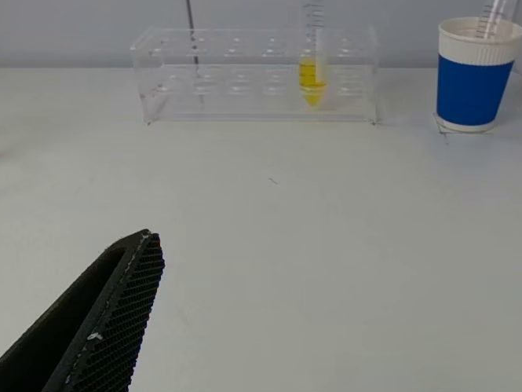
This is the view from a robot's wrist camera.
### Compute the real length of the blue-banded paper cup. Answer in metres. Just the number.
0.105

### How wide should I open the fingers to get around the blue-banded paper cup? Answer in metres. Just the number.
0.062

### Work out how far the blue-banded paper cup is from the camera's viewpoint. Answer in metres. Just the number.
0.450

